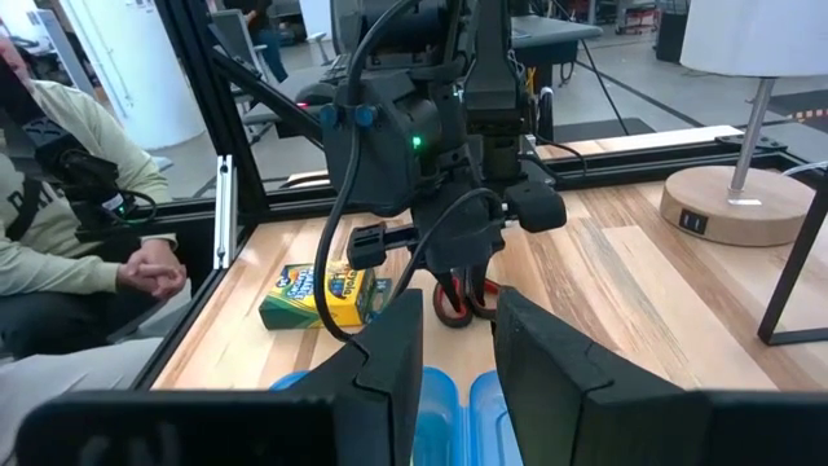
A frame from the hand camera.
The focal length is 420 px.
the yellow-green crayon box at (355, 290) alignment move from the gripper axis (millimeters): left: 69 / down: 137
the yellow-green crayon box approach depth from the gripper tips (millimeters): 263
